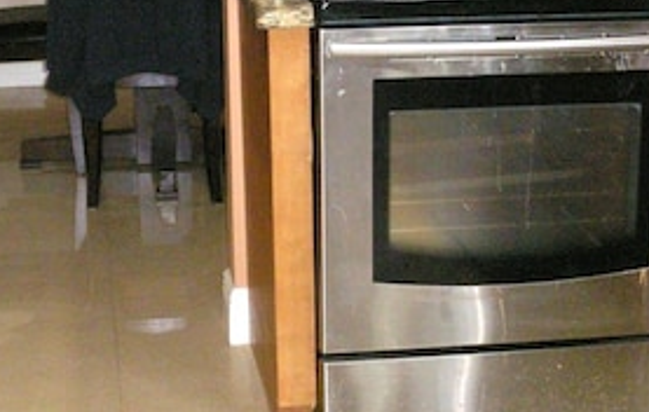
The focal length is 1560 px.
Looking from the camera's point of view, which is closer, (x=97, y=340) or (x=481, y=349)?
(x=481, y=349)

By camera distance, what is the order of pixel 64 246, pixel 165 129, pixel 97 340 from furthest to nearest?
pixel 165 129, pixel 64 246, pixel 97 340

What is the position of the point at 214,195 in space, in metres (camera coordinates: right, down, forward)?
(-0.35, -0.03, 4.91)

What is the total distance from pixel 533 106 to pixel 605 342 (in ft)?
1.75

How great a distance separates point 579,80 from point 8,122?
133 inches

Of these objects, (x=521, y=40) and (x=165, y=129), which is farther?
(x=165, y=129)

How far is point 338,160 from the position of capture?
293 centimetres

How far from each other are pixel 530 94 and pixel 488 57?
12 centimetres

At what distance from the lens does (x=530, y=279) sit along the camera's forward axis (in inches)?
121

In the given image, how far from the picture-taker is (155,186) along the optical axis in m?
5.03

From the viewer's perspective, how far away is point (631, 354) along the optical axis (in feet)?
10.3

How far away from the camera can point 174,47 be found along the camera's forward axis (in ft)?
14.9

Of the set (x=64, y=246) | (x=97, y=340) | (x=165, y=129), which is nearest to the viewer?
(x=97, y=340)

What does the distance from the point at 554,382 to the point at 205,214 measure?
1848 mm

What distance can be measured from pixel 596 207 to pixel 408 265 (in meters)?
0.39

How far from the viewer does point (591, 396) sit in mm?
3163

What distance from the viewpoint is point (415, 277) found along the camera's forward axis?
3.02 m

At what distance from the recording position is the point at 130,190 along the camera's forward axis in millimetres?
5015

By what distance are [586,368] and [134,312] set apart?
1285 mm

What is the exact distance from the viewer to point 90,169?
4887 mm

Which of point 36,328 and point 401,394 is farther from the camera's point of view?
point 36,328

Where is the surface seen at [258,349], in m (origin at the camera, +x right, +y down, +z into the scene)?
(-0.15, 0.33, 3.54)

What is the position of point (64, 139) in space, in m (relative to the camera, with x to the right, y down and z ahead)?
(-0.90, -0.23, 5.43)
